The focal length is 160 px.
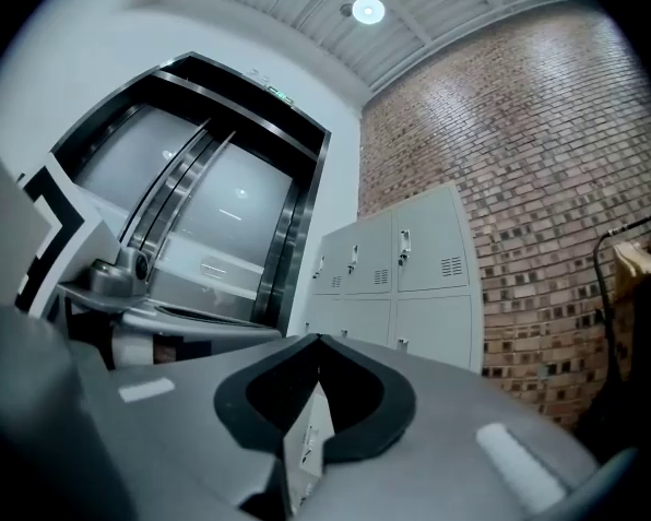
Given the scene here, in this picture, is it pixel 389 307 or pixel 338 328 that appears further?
pixel 338 328

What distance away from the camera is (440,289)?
0.492m

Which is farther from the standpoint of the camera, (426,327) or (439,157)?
(439,157)

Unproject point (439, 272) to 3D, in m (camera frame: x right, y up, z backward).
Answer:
(0.402, -0.044, -0.514)

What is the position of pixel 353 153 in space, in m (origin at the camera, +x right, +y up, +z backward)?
(0.376, 1.437, -1.958)

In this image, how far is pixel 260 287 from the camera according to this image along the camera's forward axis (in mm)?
1111

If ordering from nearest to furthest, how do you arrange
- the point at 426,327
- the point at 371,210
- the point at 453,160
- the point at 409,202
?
1. the point at 426,327
2. the point at 409,202
3. the point at 453,160
4. the point at 371,210

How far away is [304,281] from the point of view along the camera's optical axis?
1097mm

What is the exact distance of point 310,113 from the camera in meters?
1.627

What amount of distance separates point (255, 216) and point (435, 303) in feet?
4.087

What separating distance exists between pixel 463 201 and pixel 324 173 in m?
1.200

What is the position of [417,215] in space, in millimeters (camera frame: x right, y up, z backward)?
(407, 196, -656)

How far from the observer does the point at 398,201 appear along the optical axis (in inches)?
51.18

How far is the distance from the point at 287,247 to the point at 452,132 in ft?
5.704

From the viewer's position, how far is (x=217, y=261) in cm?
97.2

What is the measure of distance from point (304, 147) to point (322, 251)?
1.031 metres

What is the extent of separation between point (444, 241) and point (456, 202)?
6.93 inches

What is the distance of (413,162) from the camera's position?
1.283 metres

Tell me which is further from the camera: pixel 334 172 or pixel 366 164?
pixel 366 164

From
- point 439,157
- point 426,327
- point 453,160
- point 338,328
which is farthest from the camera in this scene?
point 439,157

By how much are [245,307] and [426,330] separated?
3.399ft

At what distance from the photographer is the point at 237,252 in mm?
1065

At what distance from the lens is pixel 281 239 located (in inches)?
50.66
